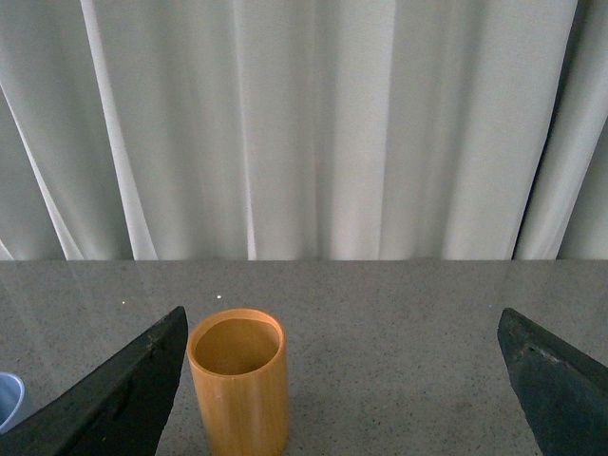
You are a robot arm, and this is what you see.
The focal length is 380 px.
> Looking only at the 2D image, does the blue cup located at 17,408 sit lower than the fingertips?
Yep.
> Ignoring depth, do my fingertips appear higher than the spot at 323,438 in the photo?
Yep.
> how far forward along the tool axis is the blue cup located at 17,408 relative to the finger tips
4.2in more.
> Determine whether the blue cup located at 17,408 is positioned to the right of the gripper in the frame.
Nope
